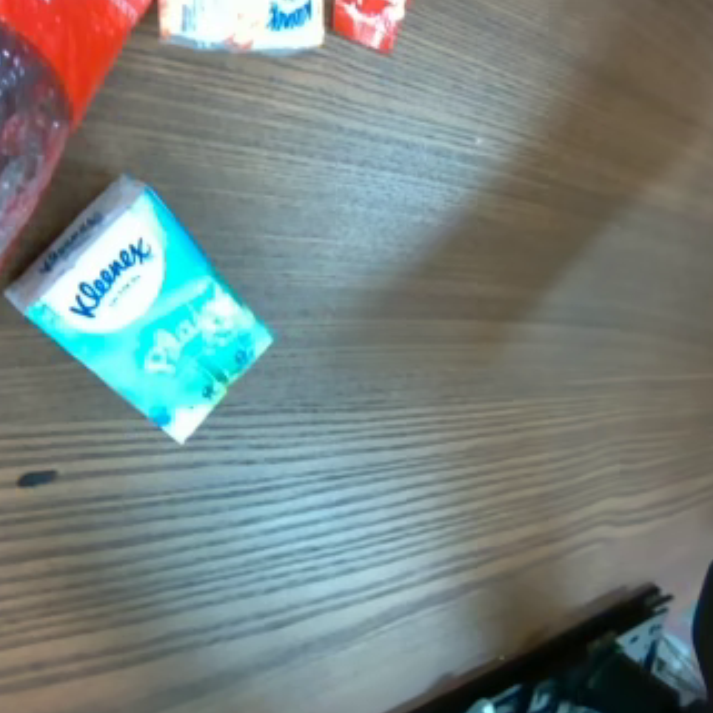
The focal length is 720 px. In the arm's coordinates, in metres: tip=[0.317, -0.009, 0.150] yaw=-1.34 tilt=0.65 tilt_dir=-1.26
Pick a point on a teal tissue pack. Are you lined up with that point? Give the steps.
Teal tissue pack: pixel (125, 296)
Going straight down, the gripper lands at: (20, 297)
Offset right in the picture ≈ 0.027 m
Offset up in the picture ≈ -0.002 m
Picture right, in the arm's axes = (cos(yaw), sin(yaw)) = (cos(-1.34), sin(-1.34)) = (0.229, -0.973)
Picture up, in the arm's axes = (-sin(yaw), cos(yaw)) = (0.973, 0.229)
Move = offset right × picture right + offset up × picture up = 0.027 × (0.229, -0.973) + (-0.002) × (0.973, 0.229) = (0.004, -0.027) m
Target = tip + move = (0.317, -0.009) + (0.004, -0.027) = (0.321, -0.036) m
Distance to move = √(0.004² + (-0.027)²) = 0.027 m
Lined up (within 0.02 m)? 0.027 ≥ 0.02, so no
